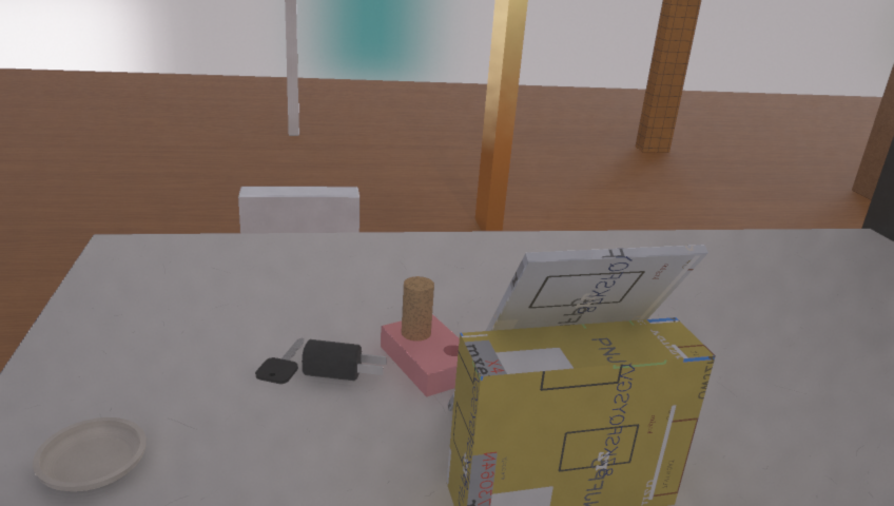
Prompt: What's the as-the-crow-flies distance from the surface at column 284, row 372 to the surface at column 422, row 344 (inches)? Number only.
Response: 3.9

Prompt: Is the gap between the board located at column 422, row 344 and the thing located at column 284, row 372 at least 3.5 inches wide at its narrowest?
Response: Nope.

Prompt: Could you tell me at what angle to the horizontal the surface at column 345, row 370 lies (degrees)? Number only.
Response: 90

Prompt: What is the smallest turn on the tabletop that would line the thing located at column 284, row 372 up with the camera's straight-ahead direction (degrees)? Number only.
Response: 12

